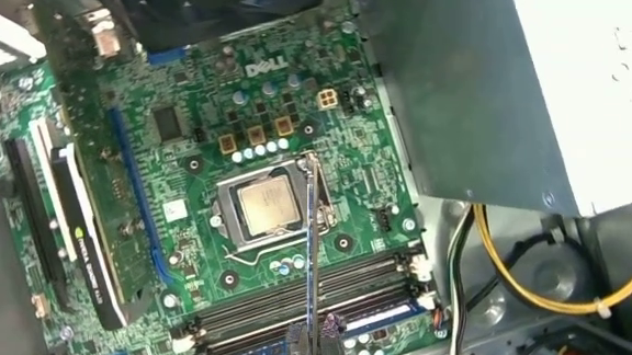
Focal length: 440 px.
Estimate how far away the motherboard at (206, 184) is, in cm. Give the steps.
Physical size: about 24.5 cm
Endpoints: (13, 233), (393, 138)
Size in pixels = sqrt((393 - 13)^2 + (233 - 138)^2) = 392 px
Depth = focal length * physical size / size in pixels = 440 * 24.5 / 392 = 27.5 cm
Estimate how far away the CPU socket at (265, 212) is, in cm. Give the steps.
Physical size: about 4.5 cm
Endpoints: (254, 171), (274, 242)
Size in pixels = sqrt((274 - 254)^2 + (242 - 171)^2) = 74 px
Depth = focal length * physical size / size in pixels = 440 * 4.5 / 74 = 26.8 cm
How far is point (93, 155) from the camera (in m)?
0.214
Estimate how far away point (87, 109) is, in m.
0.224
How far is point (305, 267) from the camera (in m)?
0.274
